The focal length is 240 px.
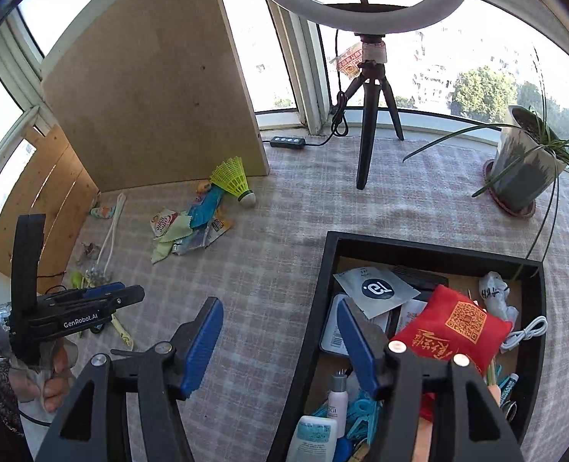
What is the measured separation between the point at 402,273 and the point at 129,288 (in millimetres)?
307

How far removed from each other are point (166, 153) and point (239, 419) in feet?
1.509

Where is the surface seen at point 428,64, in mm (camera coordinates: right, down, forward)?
(259, -301, 282)

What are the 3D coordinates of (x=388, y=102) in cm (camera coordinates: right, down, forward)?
(16.1, -19.9, 29.9)

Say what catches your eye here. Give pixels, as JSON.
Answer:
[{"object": "white bottle", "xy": [311, 447]}]

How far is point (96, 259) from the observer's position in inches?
16.38

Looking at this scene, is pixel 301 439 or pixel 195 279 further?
pixel 195 279

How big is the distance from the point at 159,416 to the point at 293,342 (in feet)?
0.777

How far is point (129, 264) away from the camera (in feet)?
1.244

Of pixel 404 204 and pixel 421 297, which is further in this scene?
pixel 404 204

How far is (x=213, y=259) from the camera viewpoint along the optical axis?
1.119 ft

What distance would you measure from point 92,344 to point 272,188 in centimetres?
47.3

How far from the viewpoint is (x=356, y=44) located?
0.707ft

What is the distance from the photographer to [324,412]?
185 millimetres

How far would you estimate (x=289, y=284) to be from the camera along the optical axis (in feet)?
0.972

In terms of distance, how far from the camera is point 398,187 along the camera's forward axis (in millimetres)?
330

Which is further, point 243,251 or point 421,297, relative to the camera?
point 243,251

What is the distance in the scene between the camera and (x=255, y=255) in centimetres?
32.8
